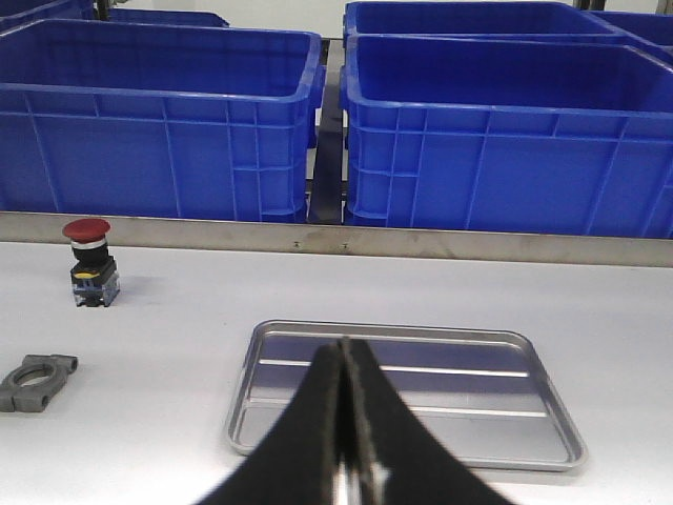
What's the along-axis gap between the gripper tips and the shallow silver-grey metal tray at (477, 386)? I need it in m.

0.238 metres.

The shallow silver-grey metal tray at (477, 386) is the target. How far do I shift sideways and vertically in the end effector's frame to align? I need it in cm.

10.6 centimetres to the right / 17.4 centimetres down.

